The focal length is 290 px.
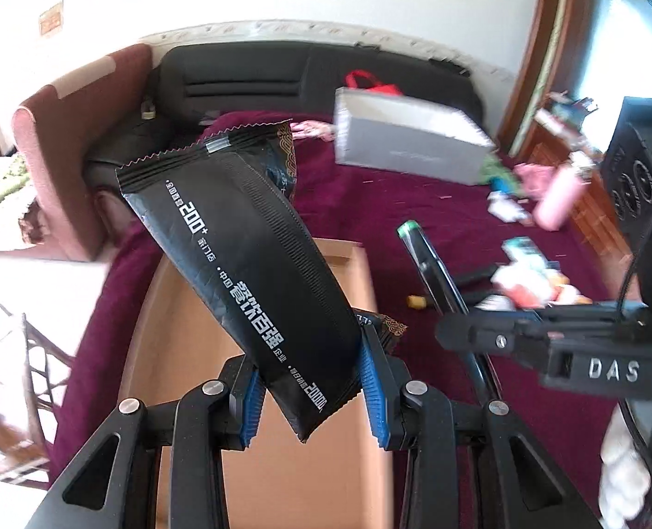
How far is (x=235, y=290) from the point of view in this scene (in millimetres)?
83

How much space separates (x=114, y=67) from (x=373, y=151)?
135.9 centimetres

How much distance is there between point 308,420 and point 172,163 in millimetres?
104

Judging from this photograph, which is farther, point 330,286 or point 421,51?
point 421,51

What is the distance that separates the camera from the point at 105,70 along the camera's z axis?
2.514ft

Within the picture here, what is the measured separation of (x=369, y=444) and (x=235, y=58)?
154.7 centimetres

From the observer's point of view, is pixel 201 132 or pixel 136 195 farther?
pixel 201 132

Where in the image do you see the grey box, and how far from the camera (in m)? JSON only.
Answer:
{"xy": [404, 144], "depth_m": 0.444}

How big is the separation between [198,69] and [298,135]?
108.1 centimetres

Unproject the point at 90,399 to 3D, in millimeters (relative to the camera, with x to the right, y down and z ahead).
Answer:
(-223, 131, 179)

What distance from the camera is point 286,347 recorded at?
9.0 cm

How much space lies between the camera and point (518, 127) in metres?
1.290

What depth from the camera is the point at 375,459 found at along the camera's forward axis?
0.194 metres

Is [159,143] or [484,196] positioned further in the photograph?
[159,143]

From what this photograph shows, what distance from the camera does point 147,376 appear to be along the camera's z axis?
196mm

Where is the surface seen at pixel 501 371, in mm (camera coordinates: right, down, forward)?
(206, 124, 270)

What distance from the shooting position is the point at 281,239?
9.0 cm

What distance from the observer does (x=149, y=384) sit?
19.7 centimetres
